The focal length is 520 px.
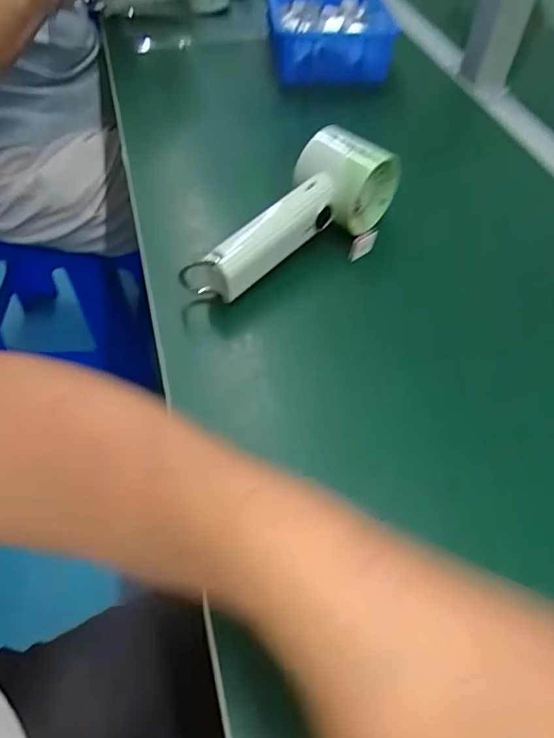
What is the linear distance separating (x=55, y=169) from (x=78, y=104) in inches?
5.39

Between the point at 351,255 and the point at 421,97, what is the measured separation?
0.968 feet

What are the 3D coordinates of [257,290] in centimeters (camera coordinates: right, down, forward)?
(-1.5, -5.8, 38.1)

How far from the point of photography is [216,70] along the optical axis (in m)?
0.653

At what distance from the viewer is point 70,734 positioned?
0.366 m

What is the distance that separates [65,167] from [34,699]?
0.753 m

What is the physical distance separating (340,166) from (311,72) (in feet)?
0.873

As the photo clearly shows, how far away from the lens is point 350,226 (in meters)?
0.420

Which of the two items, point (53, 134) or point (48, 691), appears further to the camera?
point (53, 134)

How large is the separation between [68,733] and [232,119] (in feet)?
2.078

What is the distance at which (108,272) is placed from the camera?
1.026 metres

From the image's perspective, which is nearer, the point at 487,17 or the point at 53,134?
the point at 487,17

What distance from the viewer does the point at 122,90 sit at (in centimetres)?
67.8

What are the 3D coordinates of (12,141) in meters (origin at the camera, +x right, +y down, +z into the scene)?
(-0.350, -0.302, 0.687)

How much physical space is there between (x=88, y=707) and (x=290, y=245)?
1.198 ft

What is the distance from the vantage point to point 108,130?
776 millimetres

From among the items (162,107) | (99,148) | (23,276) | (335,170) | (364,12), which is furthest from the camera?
(23,276)

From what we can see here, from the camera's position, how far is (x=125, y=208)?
0.762 metres

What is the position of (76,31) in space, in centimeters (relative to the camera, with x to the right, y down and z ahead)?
(-26.8, -45.3, 69.5)

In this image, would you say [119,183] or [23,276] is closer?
[119,183]

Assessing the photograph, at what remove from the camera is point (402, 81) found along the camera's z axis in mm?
565

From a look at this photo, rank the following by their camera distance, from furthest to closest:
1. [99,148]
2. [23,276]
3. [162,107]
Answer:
[23,276], [99,148], [162,107]

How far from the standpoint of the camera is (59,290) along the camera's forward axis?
1055 mm
